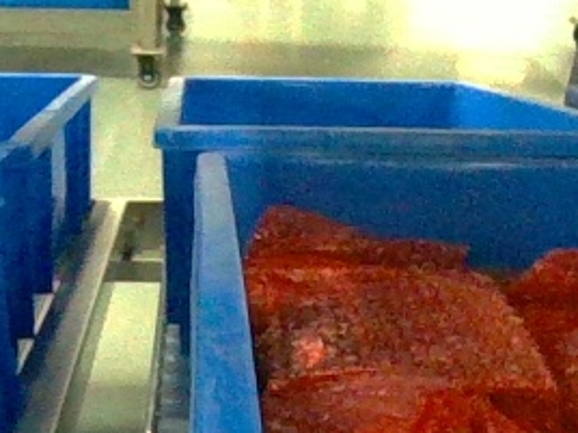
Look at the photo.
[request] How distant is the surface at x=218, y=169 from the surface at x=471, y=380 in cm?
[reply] 19.7 cm
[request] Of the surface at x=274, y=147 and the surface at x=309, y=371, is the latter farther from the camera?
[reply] Nope
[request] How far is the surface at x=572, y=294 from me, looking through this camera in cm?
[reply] 52.3 cm
